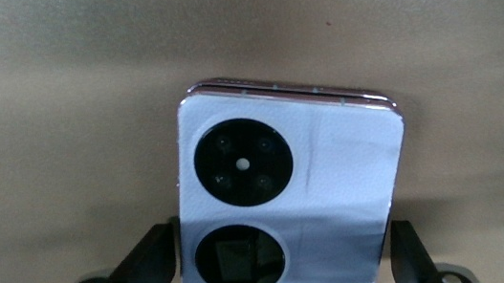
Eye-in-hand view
Question: the depth at the phone located at (287, 197)?
Answer: About 124 mm

Question: How far is the phone located at (287, 197) displaced sideways from the gripper fingers?
Answer: 4 mm to the right

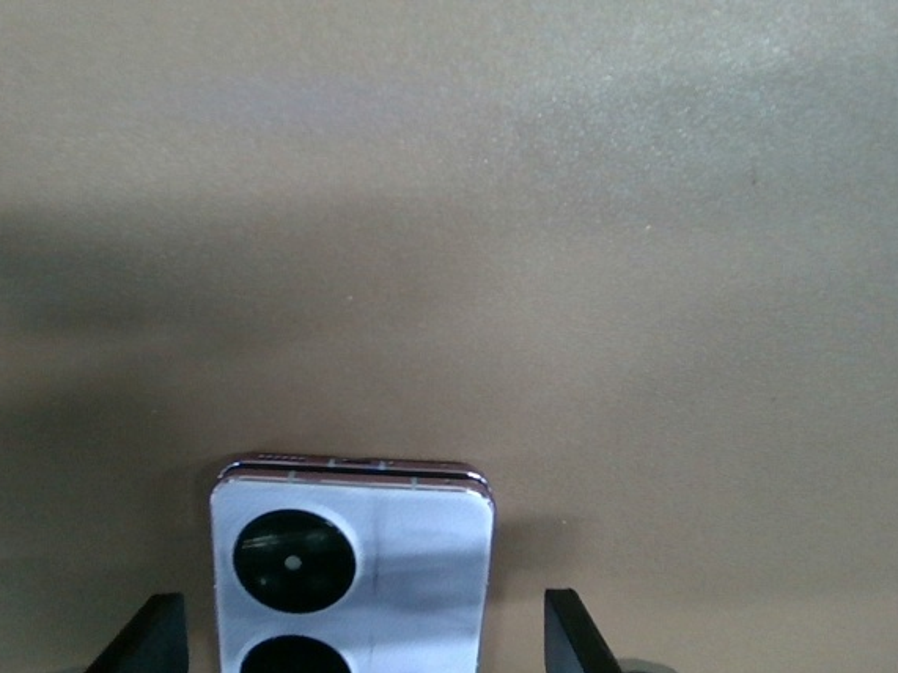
Question: the depth at the phone located at (357, 621)?
Answer: About 160 mm

Question: How far is the phone located at (357, 621) displaced sideways from the gripper fingers?
Answer: 2 mm to the left

